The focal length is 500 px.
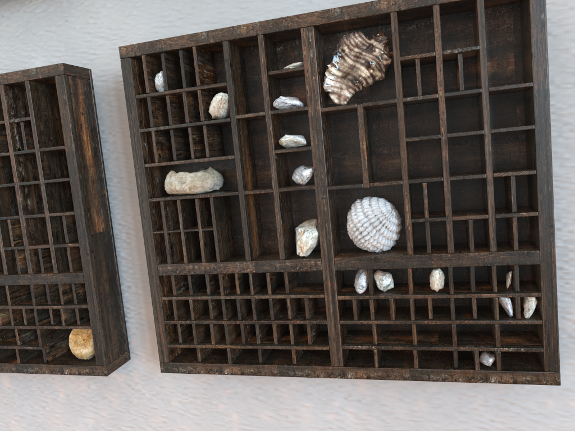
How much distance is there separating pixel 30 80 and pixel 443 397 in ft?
2.15

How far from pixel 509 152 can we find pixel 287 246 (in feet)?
0.88

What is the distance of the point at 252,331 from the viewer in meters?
0.64

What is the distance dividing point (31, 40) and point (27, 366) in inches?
18.5

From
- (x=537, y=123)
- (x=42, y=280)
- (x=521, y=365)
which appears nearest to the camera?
(x=537, y=123)

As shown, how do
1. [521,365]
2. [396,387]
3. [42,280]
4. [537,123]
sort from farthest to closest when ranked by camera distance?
[42,280], [396,387], [521,365], [537,123]

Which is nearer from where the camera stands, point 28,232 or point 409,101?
point 409,101

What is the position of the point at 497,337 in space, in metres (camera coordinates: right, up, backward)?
(0.22, -0.13, -0.53)

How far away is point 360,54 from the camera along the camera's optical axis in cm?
54

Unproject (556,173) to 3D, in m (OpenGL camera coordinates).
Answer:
(0.30, 0.04, -0.55)

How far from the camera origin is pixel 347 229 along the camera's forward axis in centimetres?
56

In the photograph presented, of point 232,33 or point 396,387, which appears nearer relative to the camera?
point 232,33

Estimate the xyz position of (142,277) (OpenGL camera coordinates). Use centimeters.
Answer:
(-21, -9, -71)

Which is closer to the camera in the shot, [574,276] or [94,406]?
[574,276]

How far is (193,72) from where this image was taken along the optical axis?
0.61 meters

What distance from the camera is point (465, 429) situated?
0.60 metres

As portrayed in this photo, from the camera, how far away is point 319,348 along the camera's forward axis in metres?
0.58

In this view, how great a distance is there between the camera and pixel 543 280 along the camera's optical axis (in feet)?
1.66

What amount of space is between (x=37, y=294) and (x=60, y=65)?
1.02ft

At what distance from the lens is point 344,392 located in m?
0.64

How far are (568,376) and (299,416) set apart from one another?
1.08 feet

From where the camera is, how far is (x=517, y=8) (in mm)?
526

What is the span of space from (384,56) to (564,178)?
24cm
